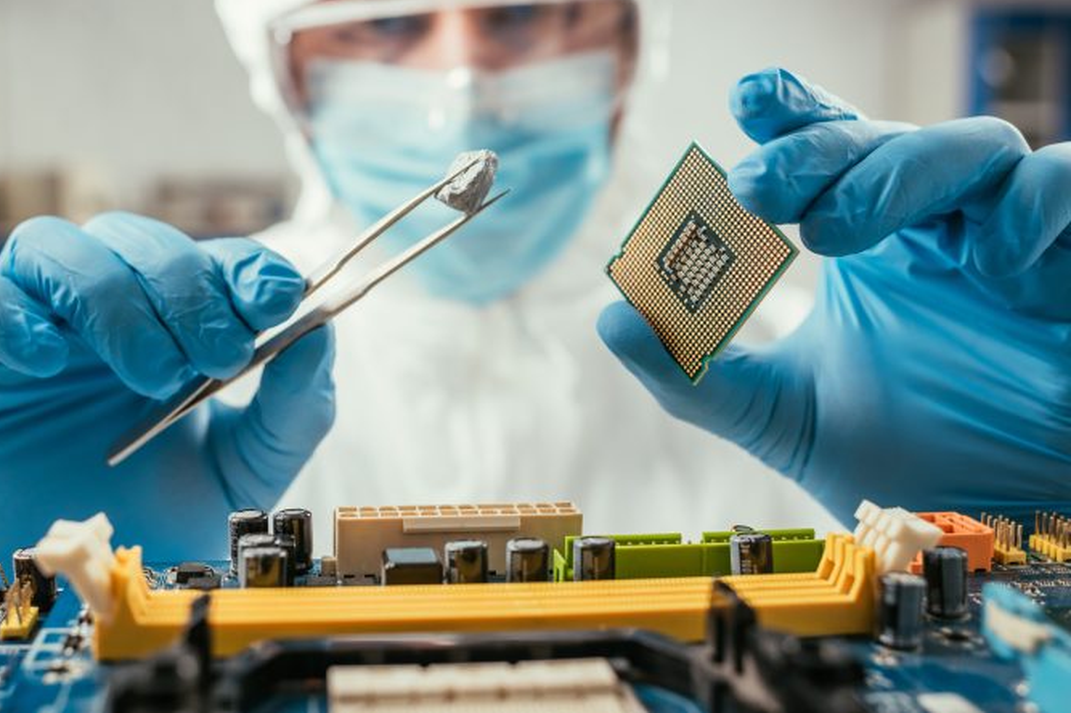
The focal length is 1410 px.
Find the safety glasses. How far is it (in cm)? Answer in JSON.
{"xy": [450, 29], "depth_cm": 51.3}
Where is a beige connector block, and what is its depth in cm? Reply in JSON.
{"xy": [447, 527], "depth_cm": 31.3}
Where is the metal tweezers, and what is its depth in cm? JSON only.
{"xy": [301, 323], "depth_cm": 35.4}
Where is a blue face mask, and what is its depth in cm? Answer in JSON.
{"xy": [450, 121], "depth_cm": 50.7}
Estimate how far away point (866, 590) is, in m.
0.284
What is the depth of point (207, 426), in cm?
41.5
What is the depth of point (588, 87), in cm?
53.1
